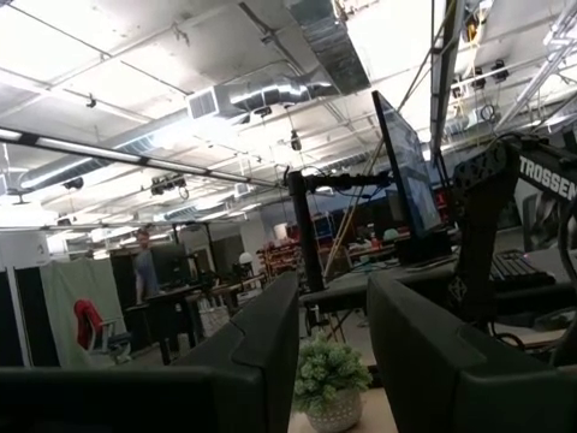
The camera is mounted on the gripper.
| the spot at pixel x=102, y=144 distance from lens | 387.9 centimetres |
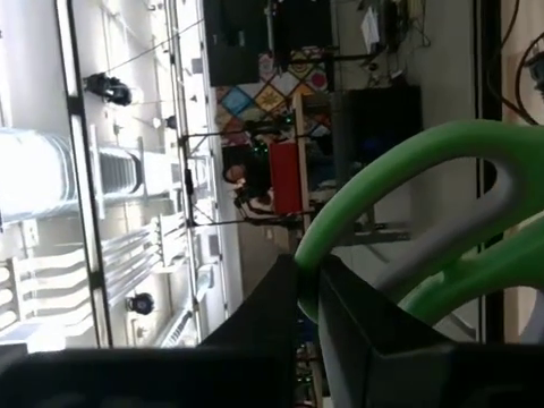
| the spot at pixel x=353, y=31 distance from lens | 334.7 centimetres |
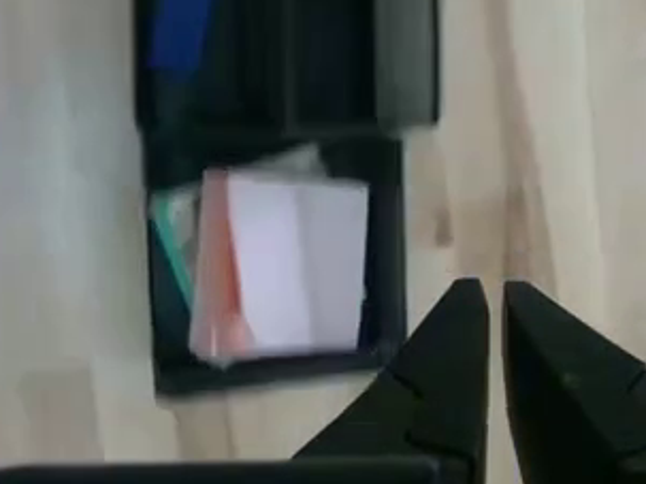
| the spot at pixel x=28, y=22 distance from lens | 30.9 centimetres |
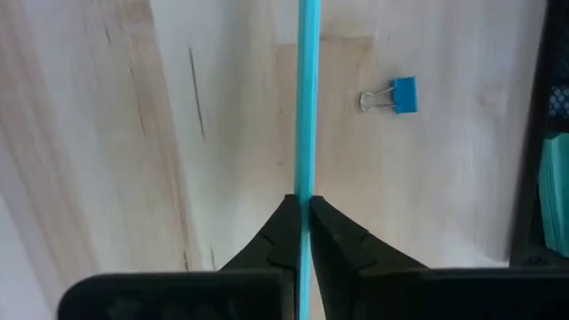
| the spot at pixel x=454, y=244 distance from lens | 15.2 centimetres |
